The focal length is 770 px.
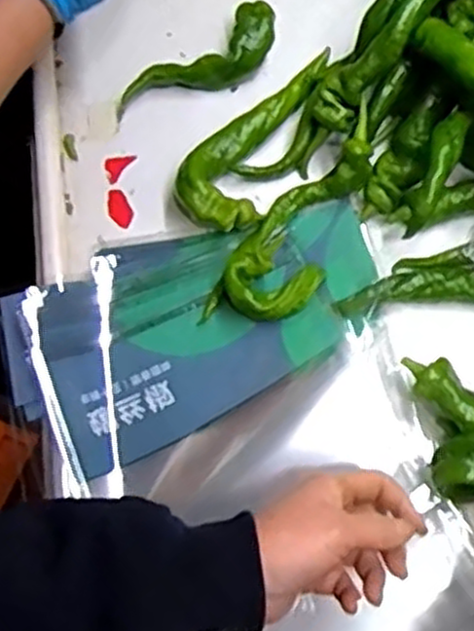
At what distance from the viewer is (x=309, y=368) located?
616 millimetres

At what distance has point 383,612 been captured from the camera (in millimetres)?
578

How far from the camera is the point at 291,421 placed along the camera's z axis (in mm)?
630

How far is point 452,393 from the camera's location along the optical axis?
1.891 feet

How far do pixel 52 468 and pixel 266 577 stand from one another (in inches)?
9.94

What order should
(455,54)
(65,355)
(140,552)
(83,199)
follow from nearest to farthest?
1. (140,552)
2. (455,54)
3. (65,355)
4. (83,199)

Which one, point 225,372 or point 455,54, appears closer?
point 455,54

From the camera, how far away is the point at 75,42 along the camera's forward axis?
2.628 ft

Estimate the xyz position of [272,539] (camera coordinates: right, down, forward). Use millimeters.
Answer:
(20, 127, 443)

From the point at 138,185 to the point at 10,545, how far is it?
387 mm

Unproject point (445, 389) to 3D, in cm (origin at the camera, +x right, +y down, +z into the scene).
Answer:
(15.8, 5.6, 57.8)

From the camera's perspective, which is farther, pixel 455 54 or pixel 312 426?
pixel 312 426

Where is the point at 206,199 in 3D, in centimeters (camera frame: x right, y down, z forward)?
(-2.6, -10.1, 65.9)

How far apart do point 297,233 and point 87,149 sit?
226mm

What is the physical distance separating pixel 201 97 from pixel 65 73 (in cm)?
14.9

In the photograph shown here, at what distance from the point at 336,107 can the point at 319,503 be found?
1.158 ft

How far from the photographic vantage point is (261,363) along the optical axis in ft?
2.10

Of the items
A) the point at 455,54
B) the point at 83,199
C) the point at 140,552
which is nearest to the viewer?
the point at 140,552

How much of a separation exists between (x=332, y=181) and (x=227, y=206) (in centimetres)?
9.6

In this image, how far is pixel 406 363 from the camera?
0.61 meters

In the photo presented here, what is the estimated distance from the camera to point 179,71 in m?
0.73

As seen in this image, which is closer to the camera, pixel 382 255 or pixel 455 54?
pixel 455 54

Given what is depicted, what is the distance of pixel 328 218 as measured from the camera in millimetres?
680
